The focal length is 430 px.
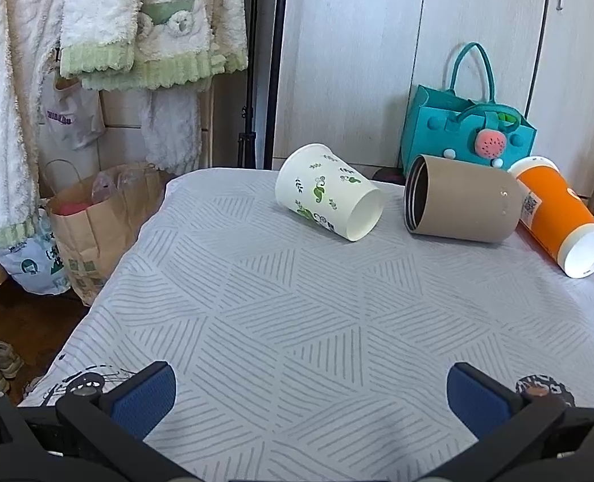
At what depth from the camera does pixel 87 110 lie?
107.2 centimetres

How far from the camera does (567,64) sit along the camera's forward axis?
0.932 meters

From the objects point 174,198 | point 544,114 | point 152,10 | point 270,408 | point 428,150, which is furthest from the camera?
point 544,114

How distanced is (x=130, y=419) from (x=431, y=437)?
160mm

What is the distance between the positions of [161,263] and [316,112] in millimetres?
806

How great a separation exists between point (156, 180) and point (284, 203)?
767 mm

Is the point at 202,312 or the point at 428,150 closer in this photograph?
the point at 202,312

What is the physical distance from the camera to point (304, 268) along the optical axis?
32.7 cm

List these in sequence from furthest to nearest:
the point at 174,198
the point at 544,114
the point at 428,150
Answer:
the point at 544,114 > the point at 428,150 > the point at 174,198

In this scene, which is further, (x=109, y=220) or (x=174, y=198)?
(x=109, y=220)

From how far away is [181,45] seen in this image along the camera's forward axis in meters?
0.663

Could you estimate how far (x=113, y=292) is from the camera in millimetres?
271

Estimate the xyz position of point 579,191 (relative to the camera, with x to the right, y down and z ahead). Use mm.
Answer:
(892, -172, 1127)

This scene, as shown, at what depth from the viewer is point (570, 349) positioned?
0.862 feet

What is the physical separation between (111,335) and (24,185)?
661 mm

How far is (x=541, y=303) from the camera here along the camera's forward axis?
311mm

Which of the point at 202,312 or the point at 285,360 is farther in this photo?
the point at 202,312

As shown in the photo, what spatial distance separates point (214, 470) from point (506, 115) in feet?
3.006

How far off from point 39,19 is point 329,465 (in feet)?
2.874

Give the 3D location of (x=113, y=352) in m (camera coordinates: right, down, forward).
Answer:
(-0.107, 0.064, 0.225)

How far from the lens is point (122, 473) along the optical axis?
59 millimetres

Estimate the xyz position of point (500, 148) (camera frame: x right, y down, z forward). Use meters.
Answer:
(0.437, -0.205, 0.831)

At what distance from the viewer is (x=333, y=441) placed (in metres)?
0.191
